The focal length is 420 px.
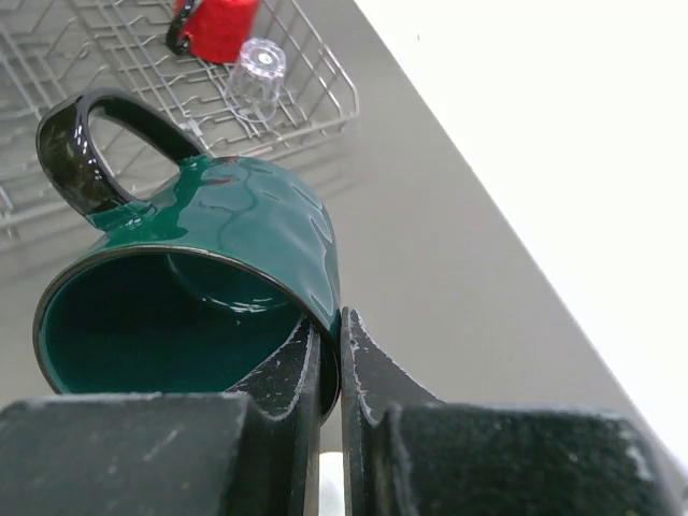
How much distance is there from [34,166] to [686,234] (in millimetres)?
735

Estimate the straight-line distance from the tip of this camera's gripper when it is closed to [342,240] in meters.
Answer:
0.356

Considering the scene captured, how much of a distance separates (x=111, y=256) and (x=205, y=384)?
0.070m

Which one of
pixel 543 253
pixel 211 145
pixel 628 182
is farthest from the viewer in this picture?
pixel 543 253

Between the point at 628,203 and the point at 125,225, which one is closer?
the point at 125,225

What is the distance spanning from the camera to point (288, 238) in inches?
5.16

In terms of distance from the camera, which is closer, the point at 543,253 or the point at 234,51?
the point at 234,51

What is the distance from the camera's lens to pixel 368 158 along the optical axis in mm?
578

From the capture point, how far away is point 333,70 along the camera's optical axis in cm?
61.3

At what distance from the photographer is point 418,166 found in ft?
2.040

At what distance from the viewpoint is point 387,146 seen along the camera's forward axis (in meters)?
0.607

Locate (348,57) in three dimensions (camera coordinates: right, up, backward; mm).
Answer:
(8, 315, -646)

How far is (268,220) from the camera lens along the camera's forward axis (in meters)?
0.132

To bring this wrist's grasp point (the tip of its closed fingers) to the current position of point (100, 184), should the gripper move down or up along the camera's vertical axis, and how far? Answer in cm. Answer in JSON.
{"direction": "up", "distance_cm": 4.1}

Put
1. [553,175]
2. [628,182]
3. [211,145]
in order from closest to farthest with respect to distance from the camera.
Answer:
1. [211,145]
2. [628,182]
3. [553,175]

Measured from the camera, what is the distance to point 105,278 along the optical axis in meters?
0.144

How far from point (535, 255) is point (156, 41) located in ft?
2.005

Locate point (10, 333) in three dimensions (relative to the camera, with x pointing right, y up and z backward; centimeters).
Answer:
(-25.8, -5.6, -32.2)

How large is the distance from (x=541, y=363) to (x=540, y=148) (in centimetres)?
31.1

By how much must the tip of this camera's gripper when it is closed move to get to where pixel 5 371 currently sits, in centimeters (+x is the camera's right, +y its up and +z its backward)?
(-24.9, -6.2, -16.3)

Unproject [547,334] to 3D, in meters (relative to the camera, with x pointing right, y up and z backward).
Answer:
(0.297, -0.107, -0.611)

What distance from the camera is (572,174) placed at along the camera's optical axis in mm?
601

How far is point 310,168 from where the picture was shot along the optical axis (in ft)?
1.716

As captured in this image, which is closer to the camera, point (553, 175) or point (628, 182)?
point (628, 182)

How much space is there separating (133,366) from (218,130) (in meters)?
0.385

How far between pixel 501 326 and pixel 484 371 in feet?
0.255

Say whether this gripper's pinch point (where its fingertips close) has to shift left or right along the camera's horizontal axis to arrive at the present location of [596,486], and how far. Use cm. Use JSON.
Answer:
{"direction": "right", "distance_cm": 2.2}
